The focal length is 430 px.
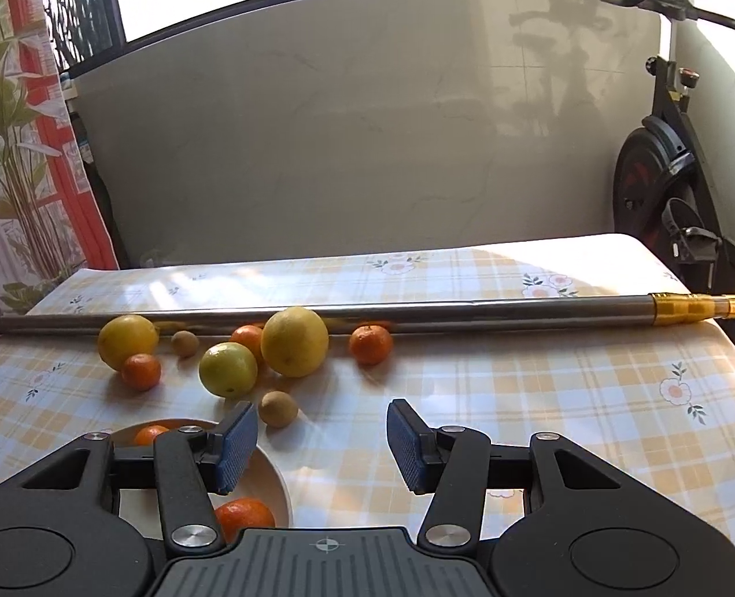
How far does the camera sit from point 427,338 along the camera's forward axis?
0.383 m

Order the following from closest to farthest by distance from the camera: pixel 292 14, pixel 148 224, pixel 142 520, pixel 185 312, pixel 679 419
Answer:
pixel 142 520
pixel 679 419
pixel 185 312
pixel 292 14
pixel 148 224

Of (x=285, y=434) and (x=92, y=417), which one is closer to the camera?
(x=285, y=434)

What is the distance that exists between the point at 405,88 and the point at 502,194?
0.486 metres

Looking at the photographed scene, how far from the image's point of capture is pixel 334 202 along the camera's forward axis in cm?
152.7

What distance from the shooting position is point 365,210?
152.5cm

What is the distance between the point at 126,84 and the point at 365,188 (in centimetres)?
104.4

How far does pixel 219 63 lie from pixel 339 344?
1.354 meters

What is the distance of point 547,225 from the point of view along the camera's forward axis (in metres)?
1.457

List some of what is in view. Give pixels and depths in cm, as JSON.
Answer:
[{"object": "yellow citrus", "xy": [295, 342], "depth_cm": 33.5}, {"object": "bowl", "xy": [273, 485], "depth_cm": 23.8}]

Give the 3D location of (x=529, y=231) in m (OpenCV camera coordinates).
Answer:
(0.589, -0.243, 1.477)

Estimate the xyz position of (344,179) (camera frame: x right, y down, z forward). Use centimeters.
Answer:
(-7.4, -41.9, 147.8)

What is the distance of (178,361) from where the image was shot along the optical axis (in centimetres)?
39.6

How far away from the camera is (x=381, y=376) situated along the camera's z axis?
0.348 m

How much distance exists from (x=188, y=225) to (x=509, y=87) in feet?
4.341

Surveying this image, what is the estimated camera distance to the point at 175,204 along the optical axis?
62.96 inches

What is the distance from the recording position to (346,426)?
0.306 metres

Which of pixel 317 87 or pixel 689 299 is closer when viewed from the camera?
pixel 689 299
